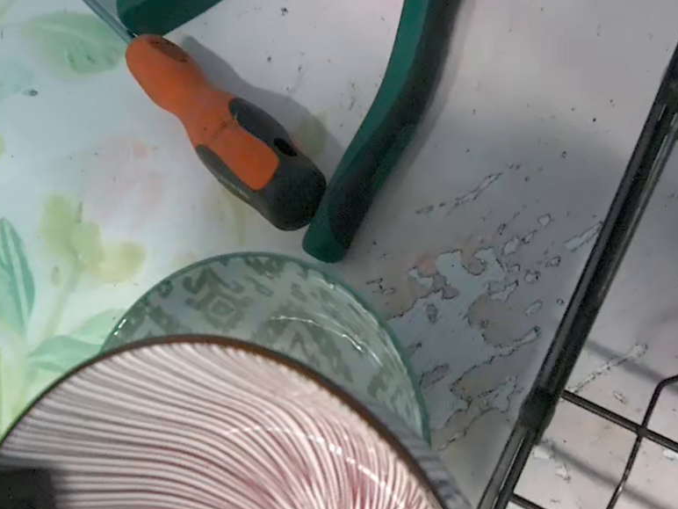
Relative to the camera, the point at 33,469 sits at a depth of 13.2 cm.
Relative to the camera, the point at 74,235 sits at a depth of 30.3 cm.
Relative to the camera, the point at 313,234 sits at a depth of 23.6 cm.
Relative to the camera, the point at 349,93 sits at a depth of 26.0 cm.
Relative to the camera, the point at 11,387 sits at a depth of 30.4 cm.
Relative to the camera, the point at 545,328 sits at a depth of 21.1 cm.
